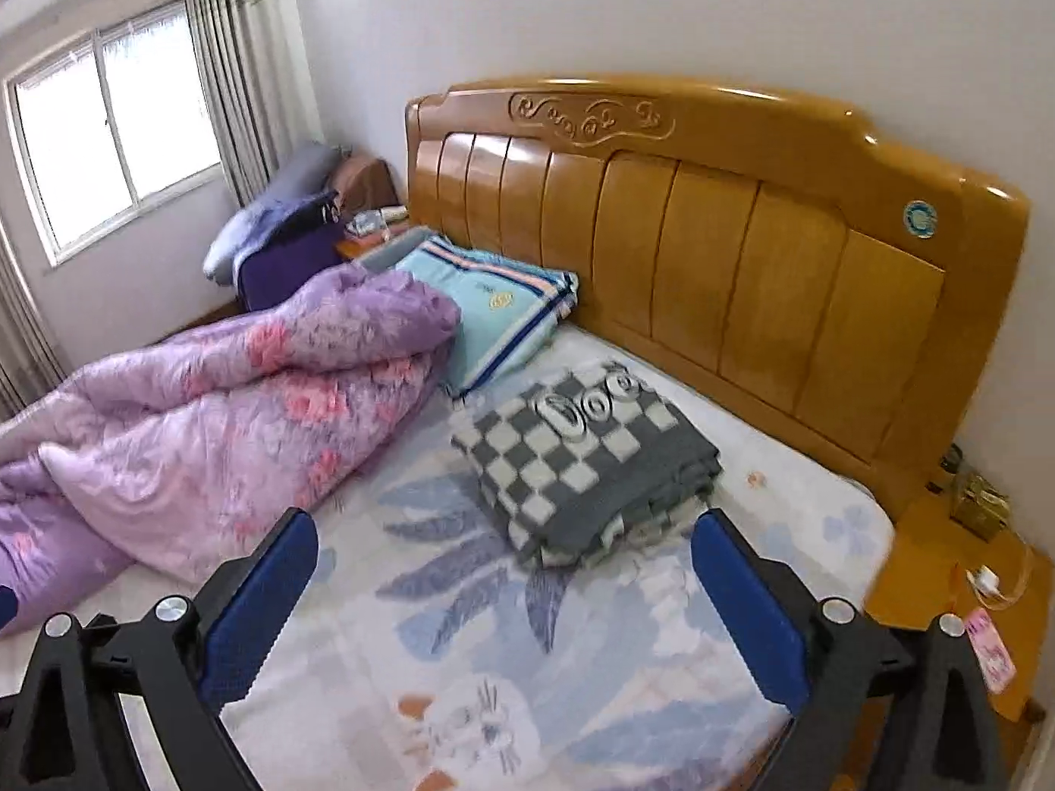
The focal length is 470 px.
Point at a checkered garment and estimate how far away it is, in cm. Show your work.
Pixel: (583, 462)
Opposite edges: (499, 514), (678, 409)
Size in pixels = √((678 - 499)² + (514 - 409)²) = 208 px
True size ≈ 33.7 cm
Depth = focal length × true size / size in pixels = 470 × 33.7 / 208 = 76.1 cm
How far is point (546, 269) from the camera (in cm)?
114.2
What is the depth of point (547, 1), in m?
0.863
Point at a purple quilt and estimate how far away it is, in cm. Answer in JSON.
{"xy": [166, 455], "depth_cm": 77.4}
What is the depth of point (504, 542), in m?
0.727
